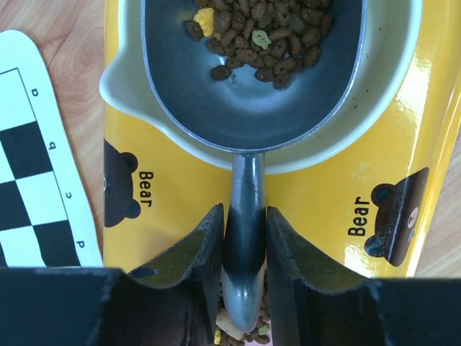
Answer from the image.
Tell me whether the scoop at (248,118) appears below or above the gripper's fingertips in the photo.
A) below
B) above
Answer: B) above
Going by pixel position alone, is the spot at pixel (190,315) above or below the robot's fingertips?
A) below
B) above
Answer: A) below
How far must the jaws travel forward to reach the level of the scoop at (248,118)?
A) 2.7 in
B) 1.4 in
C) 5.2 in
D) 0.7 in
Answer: D) 0.7 in
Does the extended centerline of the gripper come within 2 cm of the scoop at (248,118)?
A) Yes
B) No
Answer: B) No
